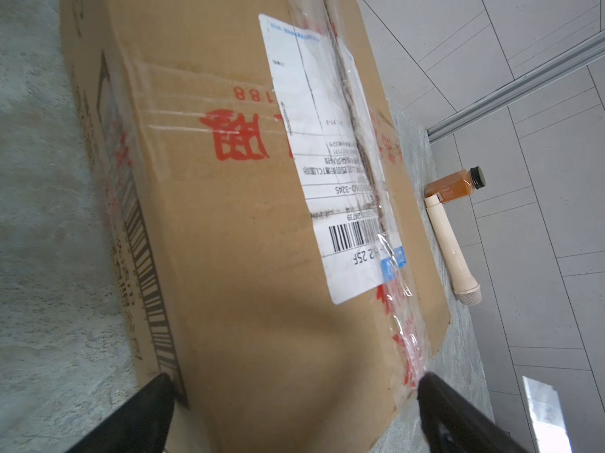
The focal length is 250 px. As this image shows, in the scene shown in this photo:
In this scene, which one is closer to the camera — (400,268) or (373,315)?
(373,315)

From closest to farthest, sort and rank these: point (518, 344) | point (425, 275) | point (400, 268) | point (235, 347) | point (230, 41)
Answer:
1. point (235, 347)
2. point (230, 41)
3. point (400, 268)
4. point (425, 275)
5. point (518, 344)

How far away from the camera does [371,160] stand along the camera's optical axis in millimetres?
152

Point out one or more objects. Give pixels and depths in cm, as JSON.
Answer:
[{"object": "white label", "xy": [322, 157], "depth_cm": 12.1}]

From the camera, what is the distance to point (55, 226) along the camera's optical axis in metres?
0.153

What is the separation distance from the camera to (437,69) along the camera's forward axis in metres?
0.580

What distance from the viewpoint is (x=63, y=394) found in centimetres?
13.4

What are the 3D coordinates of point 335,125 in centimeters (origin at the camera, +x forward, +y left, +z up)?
(13.4, -1.7, 4.8)

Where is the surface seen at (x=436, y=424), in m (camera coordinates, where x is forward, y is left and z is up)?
(0.079, -0.043, -0.059)

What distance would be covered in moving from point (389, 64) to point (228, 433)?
25.09 inches

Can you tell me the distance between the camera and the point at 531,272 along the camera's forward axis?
0.590 metres

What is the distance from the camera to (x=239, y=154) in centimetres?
9.4

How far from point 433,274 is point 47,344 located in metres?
0.247

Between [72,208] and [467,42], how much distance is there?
0.684 m

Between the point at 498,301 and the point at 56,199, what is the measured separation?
2.664ft

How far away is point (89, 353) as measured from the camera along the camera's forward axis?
5.74 inches

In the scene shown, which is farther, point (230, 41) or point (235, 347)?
point (230, 41)

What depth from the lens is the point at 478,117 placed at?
0.700 m
